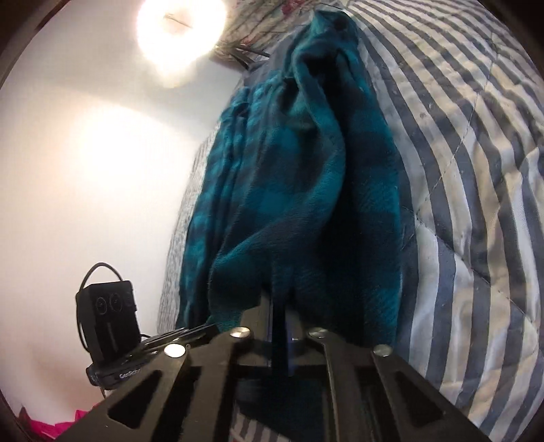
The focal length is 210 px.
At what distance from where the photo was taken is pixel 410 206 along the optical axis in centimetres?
9.8

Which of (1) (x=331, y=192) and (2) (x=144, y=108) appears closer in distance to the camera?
(1) (x=331, y=192)

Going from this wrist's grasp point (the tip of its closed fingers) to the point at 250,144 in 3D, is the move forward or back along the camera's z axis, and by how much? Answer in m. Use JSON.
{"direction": "forward", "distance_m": 0.164}

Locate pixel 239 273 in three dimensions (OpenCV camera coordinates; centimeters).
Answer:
(-2.0, 2.4, 12.8)

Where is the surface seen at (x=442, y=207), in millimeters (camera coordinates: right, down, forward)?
(87, -15, 80)

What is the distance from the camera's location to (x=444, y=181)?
0.264 ft

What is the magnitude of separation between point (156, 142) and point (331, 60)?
75.9 centimetres

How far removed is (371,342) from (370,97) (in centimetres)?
16.3

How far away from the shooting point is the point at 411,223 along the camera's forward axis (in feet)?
0.313

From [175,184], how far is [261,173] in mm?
665

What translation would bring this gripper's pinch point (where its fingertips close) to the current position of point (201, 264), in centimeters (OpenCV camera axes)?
(-9.4, 0.0, 13.3)

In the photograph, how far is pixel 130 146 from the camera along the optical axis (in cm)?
60.0

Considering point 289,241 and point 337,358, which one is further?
point 289,241

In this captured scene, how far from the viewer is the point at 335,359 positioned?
6.3cm

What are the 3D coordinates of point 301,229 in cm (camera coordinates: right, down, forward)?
(1.7, -0.4, 11.9)

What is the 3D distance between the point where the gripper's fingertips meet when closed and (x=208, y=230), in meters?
0.182

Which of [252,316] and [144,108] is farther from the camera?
[144,108]

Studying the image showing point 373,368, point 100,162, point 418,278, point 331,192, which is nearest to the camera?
point 373,368

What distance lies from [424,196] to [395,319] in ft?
0.220

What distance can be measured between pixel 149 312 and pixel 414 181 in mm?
754

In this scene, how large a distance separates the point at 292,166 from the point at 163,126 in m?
0.802

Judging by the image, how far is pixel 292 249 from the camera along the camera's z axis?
12.0 cm

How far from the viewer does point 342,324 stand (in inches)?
4.16

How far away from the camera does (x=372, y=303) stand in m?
0.094

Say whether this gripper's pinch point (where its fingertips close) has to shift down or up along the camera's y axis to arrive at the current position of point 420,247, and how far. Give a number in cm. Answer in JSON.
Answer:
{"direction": "up", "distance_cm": 3.0}

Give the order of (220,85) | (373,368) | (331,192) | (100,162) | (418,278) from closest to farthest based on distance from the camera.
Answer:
(373,368) < (418,278) < (331,192) < (100,162) < (220,85)

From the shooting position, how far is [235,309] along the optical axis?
13.7 centimetres
